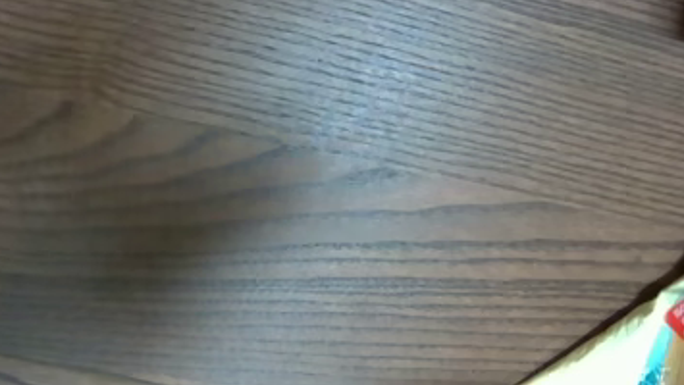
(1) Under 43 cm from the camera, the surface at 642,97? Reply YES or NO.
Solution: YES.
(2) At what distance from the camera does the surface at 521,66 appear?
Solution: 30.2 cm.
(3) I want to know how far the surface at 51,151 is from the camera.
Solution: 26.9 cm.
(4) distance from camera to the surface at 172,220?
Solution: 28.4 cm.
